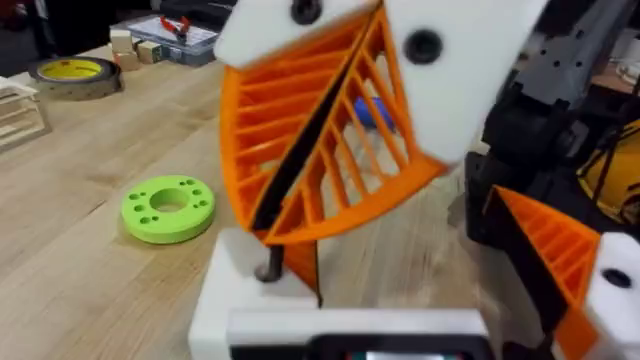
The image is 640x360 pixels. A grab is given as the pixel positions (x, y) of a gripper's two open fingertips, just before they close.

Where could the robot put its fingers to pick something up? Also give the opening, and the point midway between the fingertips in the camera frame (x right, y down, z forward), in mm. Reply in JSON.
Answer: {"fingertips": [[119, 202], [173, 210]], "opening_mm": 55, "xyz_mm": [-177, 24, 379]}

